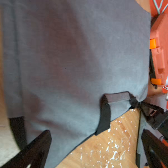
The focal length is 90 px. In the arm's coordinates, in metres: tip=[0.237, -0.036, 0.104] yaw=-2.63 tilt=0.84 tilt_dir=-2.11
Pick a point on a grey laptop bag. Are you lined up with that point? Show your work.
Grey laptop bag: at (75, 58)
Going straight down, the gripper lands at: (68, 117)
Gap right in the image: about 0.016 m
Gap up in the image: about 0.079 m
Image right, in the arm's axes = (cos(yaw), sin(yaw)) = (cos(-2.63), sin(-2.63)) = (-0.872, -0.490)
Image up, in the arm's axes = (-sin(yaw), cos(yaw)) = (0.490, -0.872)
Move = gap right * image right + gap up * image up = 0.016 * (-0.872, -0.490) + 0.079 * (0.490, -0.872) = (0.025, -0.077) m
Goal = tip + move = (0.237, -0.036) + (0.025, -0.077) = (0.262, -0.113) m
Length of the move = sqrt(0.025^2 + (-0.077)^2) = 0.081 m
Lined up (within 0.02 m)? 0.081 >= 0.02, so no
